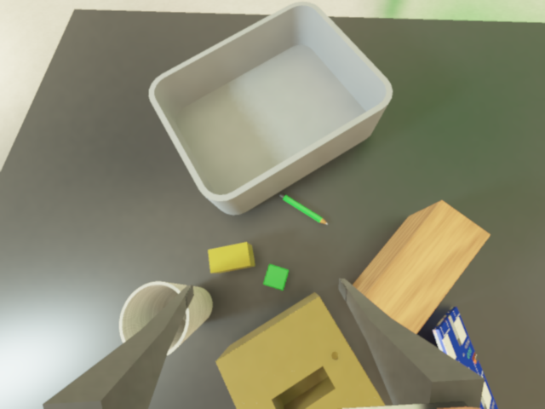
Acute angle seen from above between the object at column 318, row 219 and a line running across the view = 34°
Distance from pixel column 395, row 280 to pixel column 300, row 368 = 14.6 cm
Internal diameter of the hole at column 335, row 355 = 0.9 cm
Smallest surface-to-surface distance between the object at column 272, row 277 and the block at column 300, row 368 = 2.6 cm
